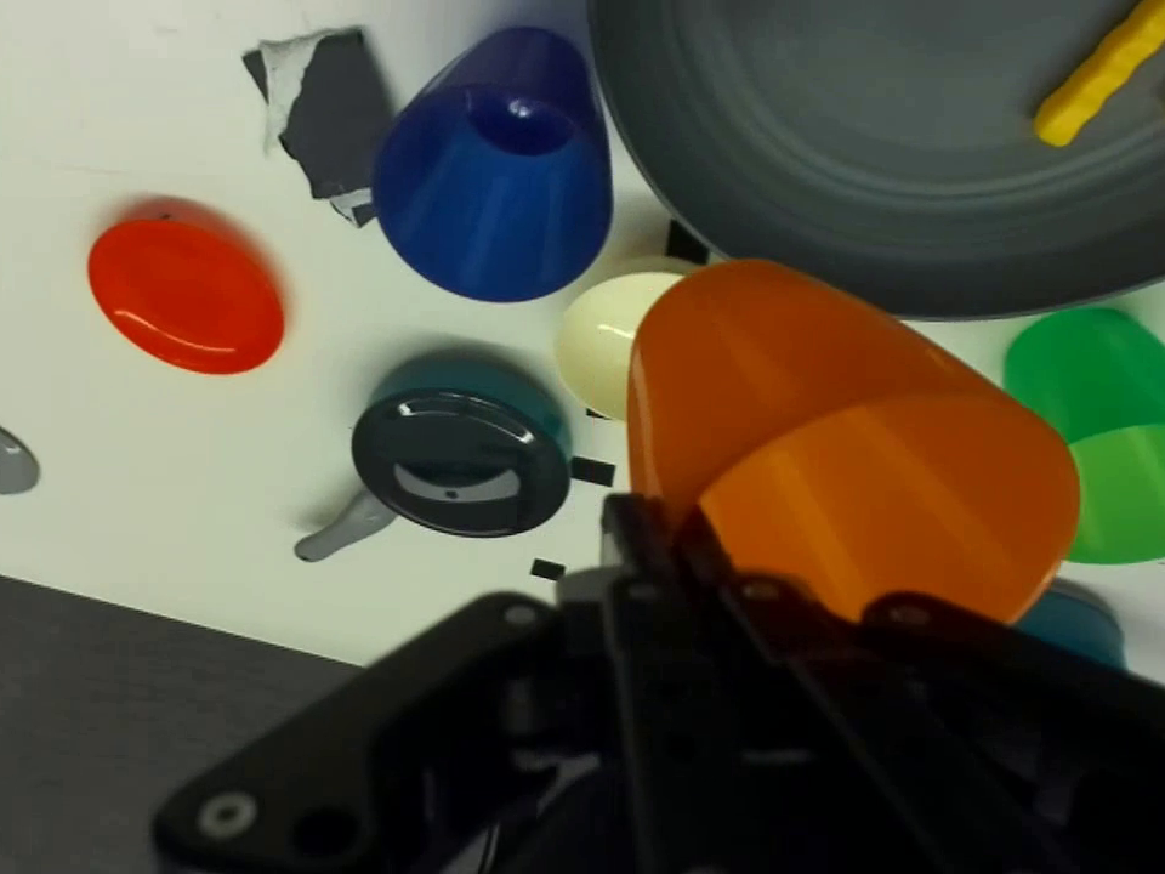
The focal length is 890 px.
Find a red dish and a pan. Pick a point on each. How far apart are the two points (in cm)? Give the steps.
Red dish: at (186, 290), depth ≈ 42.3 cm
Pan: at (461, 448), depth ≈ 43.8 cm
Offset in the image plane ≈ 15.1 cm
Depth offset = 43.8 - 42.3 = 1.5 cm
Distance = √(offset in the image plane² + depth offset²) = √(15.1² + 1.5²) = 15.2 cm
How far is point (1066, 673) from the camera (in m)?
0.107
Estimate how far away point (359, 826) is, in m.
0.087
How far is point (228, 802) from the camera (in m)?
0.088
